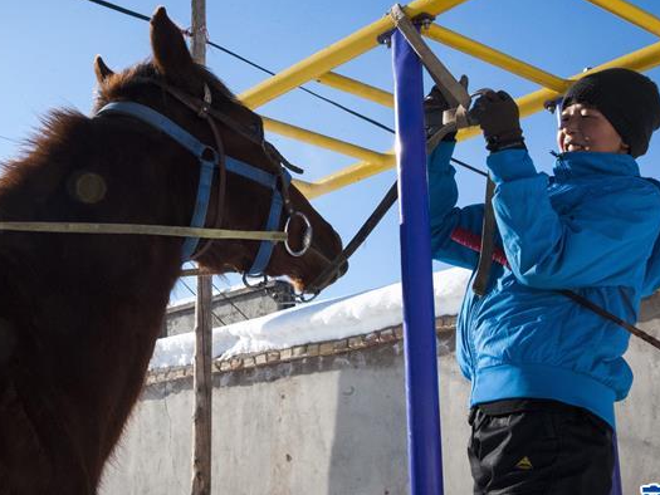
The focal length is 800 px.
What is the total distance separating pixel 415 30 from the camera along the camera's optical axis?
261 centimetres

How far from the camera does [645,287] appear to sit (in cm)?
243

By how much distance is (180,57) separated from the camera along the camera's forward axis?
239 centimetres

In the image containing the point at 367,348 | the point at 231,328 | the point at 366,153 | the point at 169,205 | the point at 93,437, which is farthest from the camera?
the point at 231,328

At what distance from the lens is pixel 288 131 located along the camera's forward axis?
12.2 ft

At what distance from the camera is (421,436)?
2167mm

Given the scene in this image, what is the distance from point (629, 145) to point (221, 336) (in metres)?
5.27

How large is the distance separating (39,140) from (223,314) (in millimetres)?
14343

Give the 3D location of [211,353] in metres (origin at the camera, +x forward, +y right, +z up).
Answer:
(6.88, -1.02, -0.92)

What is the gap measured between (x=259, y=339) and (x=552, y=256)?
4900mm

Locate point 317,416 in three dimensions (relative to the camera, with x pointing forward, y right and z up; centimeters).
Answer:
(604, -10, -126)

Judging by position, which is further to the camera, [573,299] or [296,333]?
[296,333]

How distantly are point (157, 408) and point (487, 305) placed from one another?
6057mm

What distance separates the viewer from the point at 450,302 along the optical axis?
519 centimetres

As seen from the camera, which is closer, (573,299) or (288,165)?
(573,299)

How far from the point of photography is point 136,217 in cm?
214

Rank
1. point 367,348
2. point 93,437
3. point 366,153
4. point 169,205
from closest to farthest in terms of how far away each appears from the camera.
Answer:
point 93,437
point 169,205
point 366,153
point 367,348

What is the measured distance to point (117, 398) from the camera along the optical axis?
2027 millimetres

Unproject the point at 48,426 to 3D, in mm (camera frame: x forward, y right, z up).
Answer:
(1770, -632, -402)

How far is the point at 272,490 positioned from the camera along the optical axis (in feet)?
20.7

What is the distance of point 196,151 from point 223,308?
14.3m

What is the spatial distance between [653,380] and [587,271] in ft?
8.54

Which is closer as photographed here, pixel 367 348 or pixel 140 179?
pixel 140 179
